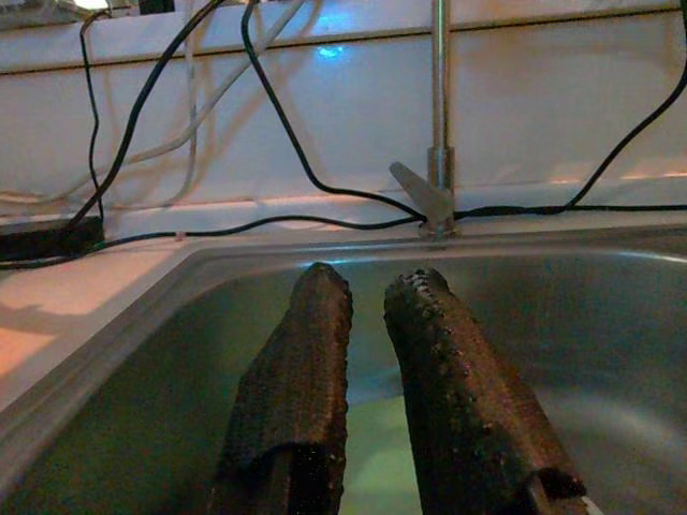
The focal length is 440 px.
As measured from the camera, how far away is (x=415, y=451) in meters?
0.071

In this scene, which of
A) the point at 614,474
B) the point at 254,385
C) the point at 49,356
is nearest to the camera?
the point at 254,385

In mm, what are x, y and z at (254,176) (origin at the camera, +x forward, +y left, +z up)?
(488, 101, 85)

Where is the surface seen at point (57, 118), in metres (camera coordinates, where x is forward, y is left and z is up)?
(0.466, 0.312, 0.145)

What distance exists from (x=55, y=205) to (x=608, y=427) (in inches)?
24.97

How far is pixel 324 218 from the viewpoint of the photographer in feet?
1.590

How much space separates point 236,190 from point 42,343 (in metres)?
0.255

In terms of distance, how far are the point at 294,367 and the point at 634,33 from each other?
50.1cm

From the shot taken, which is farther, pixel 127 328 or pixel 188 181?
pixel 188 181

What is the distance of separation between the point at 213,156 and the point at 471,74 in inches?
11.23

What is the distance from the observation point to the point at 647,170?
0.457 m

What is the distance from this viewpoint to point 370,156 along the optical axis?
462mm

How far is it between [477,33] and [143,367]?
0.413 m

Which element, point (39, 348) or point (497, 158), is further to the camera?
point (497, 158)

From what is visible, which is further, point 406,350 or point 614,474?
point 614,474

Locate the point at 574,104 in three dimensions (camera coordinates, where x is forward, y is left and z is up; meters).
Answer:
(0.435, -0.234, 0.149)

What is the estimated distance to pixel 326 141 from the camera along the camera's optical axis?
460mm

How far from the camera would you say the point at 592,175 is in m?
0.461

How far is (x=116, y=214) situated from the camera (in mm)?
505

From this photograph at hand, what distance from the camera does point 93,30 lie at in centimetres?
42.8

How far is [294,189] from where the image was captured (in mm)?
491

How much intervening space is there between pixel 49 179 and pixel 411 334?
1.817 ft

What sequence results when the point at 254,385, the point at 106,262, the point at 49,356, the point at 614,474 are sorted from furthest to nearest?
the point at 106,262 > the point at 614,474 > the point at 49,356 > the point at 254,385
